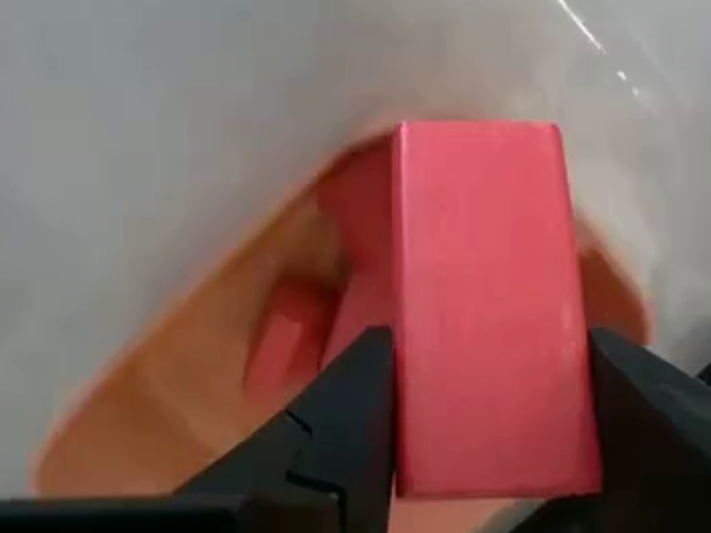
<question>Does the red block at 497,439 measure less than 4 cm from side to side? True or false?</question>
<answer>True</answer>
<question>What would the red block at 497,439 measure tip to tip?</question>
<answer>6.2 cm</answer>
